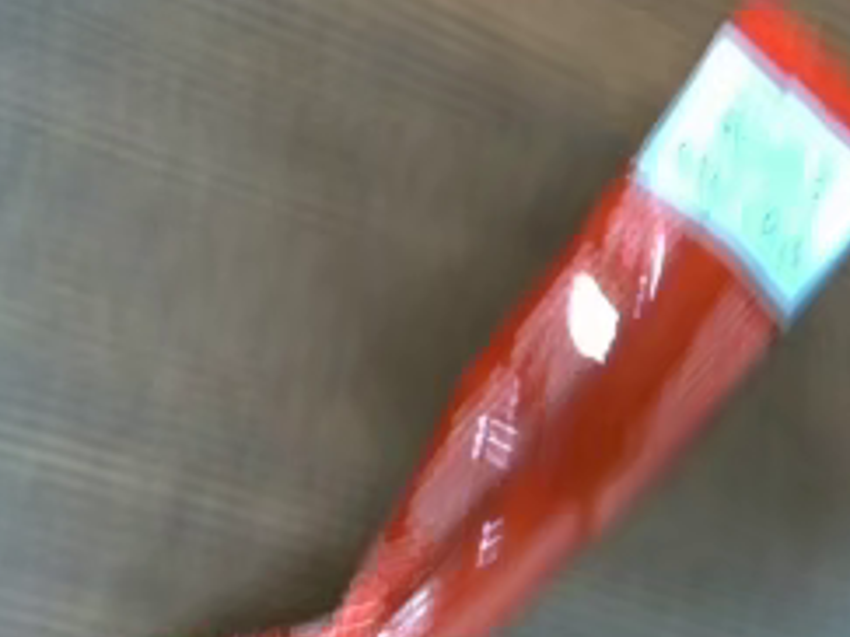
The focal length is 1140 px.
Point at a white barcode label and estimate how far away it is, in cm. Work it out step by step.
Location: (764, 169)
Opposite edges: (680, 97), (845, 253)
Size in the image = sqrt((845 - 680)^2 + (253 - 97)^2) = 227 px
Actual size ≈ 3.2 cm
Depth = focal length * actual size / size in the image = 1140 * 3.2 / 227 = 16.1 cm
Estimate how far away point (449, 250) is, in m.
0.158
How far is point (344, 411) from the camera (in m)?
0.159
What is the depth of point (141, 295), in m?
0.151
